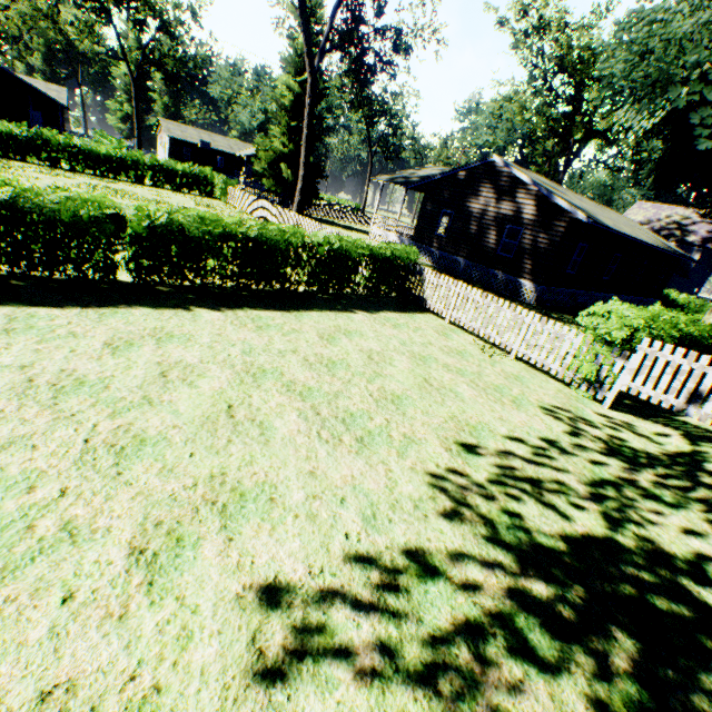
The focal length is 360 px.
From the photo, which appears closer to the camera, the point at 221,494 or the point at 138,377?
the point at 221,494

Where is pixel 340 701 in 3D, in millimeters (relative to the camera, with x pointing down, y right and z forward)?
(2352, -102, 2424)

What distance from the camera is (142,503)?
3.40 m

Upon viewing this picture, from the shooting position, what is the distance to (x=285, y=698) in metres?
2.37

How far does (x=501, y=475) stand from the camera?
5.09 metres

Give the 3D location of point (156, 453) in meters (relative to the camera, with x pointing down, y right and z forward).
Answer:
(1.09, -2.24, 3.99)

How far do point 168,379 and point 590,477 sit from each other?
6.64 meters

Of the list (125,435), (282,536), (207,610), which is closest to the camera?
(207,610)

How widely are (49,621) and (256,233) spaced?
322 inches

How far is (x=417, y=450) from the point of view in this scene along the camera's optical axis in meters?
5.17

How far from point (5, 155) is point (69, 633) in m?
32.6

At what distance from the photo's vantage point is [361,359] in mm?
7555

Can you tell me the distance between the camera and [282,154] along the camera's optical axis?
1233 inches

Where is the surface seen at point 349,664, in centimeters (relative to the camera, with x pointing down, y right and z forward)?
(228, -5, 262)

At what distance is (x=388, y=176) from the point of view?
28.0m

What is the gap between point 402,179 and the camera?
26.5 m

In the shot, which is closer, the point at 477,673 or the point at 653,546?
the point at 477,673

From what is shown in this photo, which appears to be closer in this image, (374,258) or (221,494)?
(221,494)

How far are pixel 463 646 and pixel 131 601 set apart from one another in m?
2.63

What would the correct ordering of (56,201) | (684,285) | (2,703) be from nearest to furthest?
(2,703) < (56,201) < (684,285)

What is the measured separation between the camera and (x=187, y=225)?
8.22 metres

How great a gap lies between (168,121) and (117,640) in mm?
71958

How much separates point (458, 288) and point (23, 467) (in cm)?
1063
